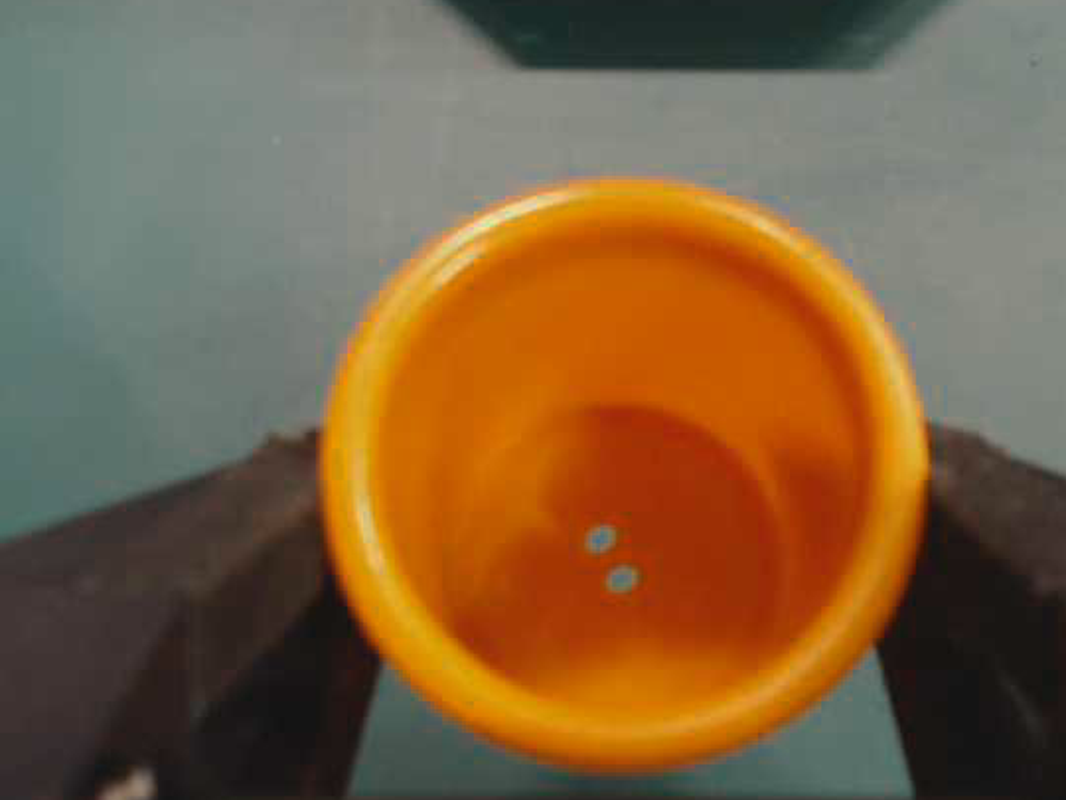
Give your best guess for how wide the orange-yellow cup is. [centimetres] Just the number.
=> 5
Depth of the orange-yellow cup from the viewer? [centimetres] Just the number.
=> 16
